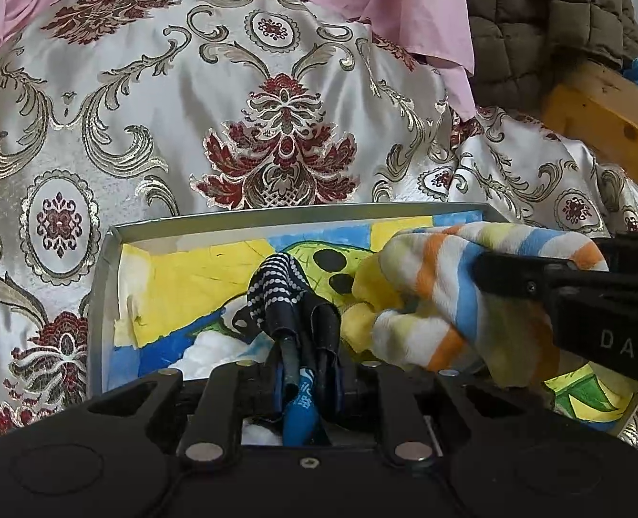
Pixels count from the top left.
Measure the spot at [159, 414] to the spot at [52, 253], straight line. (in mm) Tell me briefly.
Estimated: 199 mm.
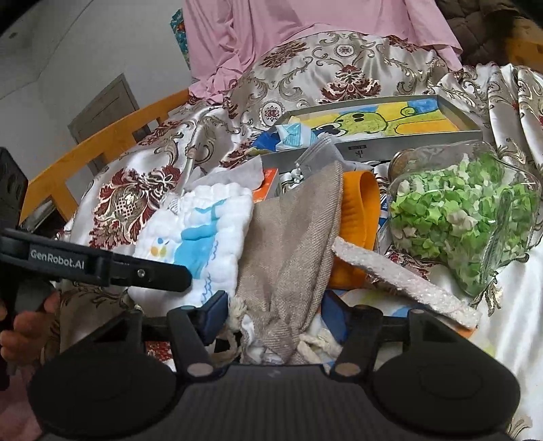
Measure the spot at [148, 77] to the spot at [143, 243], straight line. (in mm) Tell me briefly.
Estimated: 1516 mm.
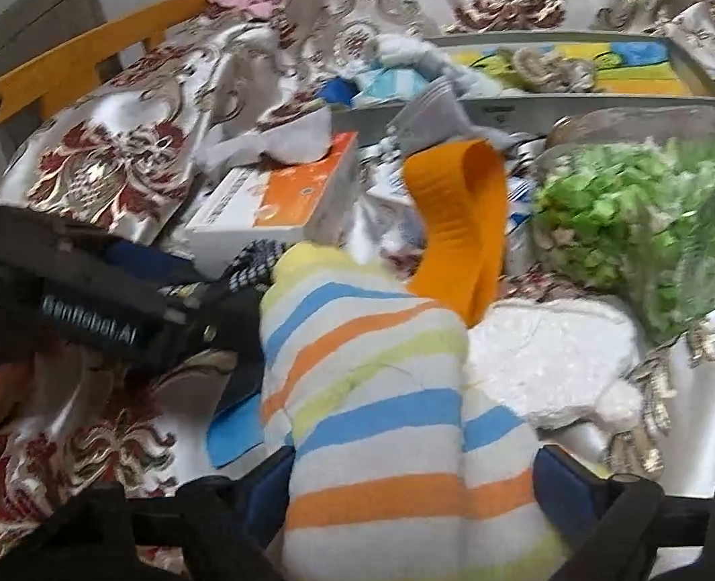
Measure the spot at [67, 3] to the spot at [598, 10], straight line. (in mm) Tell me briefly.
Estimated: 1703 mm.
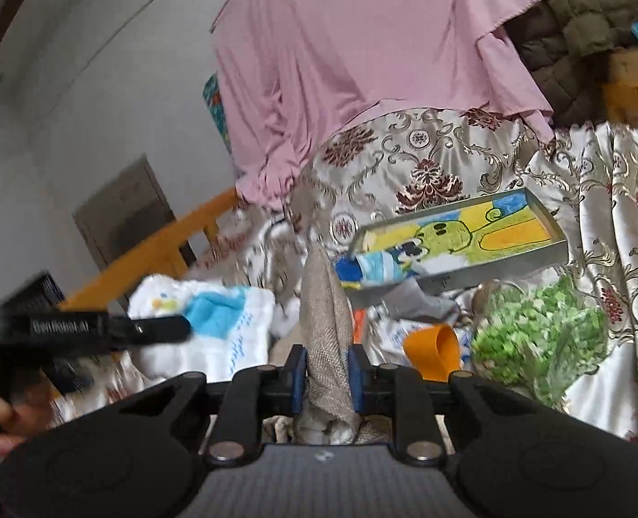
Measure the spot at [329, 350] to the spot at [493, 264], straight line. (in mm) Tell me briefly.
Estimated: 343 mm.
